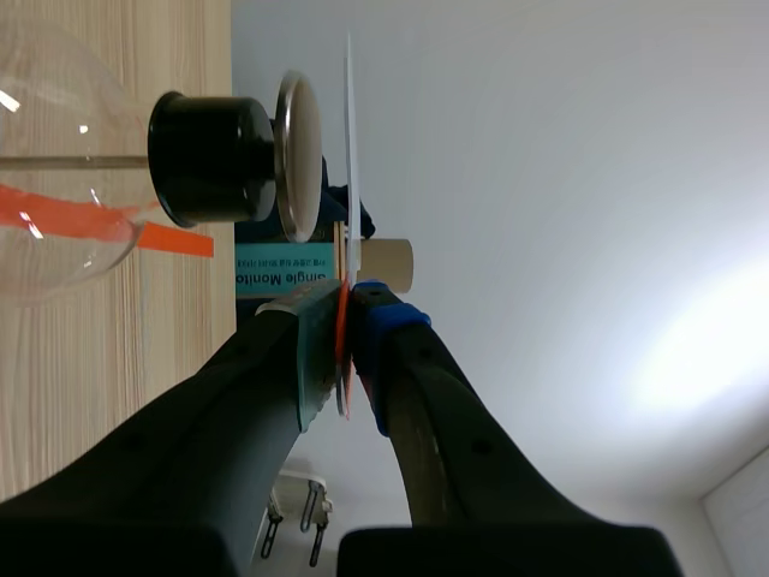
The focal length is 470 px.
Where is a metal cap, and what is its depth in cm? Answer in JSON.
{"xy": [297, 117], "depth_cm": 12.9}
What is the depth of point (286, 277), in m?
0.590
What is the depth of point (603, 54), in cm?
87.5
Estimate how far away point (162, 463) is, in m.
0.060
